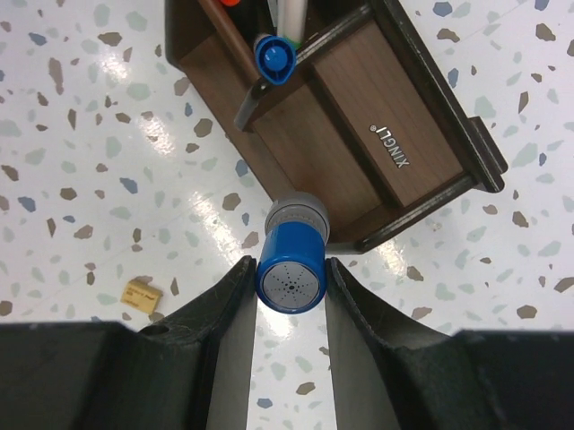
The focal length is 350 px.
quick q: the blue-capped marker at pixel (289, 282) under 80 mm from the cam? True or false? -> False
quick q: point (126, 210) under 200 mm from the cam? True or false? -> False
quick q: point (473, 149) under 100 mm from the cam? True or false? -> False
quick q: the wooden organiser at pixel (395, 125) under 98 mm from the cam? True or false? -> False
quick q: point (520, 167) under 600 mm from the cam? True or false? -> True
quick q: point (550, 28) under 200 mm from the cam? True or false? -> False
